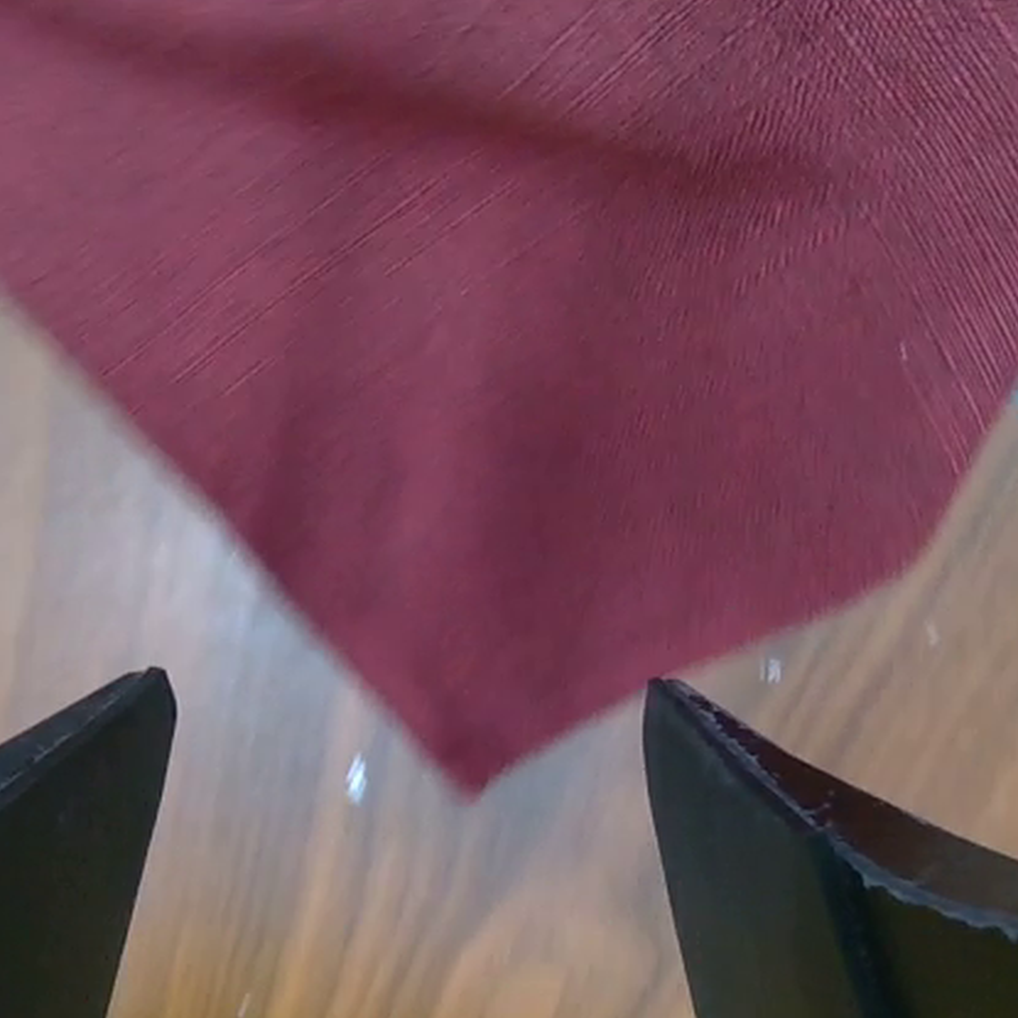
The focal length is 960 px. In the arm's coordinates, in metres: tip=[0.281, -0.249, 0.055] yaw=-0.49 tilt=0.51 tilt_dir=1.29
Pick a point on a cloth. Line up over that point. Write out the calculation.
Cloth: pixel (580, 300)
Spot straight below the gripper: (435, 598)
Offset right in the picture ≈ 0.025 m
Offset up in the picture ≈ 0.057 m
Picture right, in the arm's axes = (cos(yaw), sin(yaw)) = (cos(-0.49), sin(-0.49)) = (0.882, -0.471)
Picture up, in the arm's axes = (-sin(yaw), cos(yaw)) = (0.471, 0.882)
Move = offset right × picture right + offset up × picture up = 0.025 × (0.882, -0.471) + 0.057 × (0.471, 0.882) = (0.049, 0.038) m
Target = tip + move = (0.281, -0.249) + (0.049, 0.038) = (0.330, -0.211) m
Length of the move = √(0.049² + 0.038²) = 0.062 m
Lined up already (within 0.02 m)? 0.062 ≥ 0.02, so no
